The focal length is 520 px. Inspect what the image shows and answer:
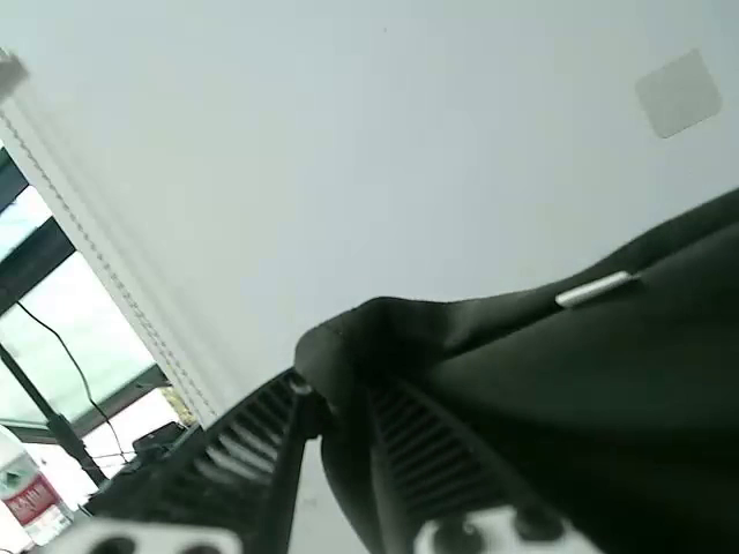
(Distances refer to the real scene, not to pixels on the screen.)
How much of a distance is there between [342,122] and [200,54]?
0.189 metres

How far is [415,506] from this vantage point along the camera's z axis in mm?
85

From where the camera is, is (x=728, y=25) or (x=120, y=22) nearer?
(x=728, y=25)

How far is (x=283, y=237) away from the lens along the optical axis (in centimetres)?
62.2

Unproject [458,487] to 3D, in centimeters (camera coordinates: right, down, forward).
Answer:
(1.5, 3.5, 8.8)

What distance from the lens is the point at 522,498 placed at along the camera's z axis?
84 mm

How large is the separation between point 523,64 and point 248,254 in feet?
1.226

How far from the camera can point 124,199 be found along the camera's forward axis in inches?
26.15

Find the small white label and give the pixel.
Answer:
[595, 289]

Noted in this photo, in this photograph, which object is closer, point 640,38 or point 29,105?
point 640,38

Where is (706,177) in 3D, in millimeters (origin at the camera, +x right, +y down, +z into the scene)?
(332, -99, 512)

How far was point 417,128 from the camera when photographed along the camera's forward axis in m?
0.570

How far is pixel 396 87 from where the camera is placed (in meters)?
0.570

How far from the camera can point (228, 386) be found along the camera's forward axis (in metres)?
0.671

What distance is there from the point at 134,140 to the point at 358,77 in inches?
11.45

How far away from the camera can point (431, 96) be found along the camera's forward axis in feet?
1.847

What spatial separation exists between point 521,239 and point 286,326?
29.4cm
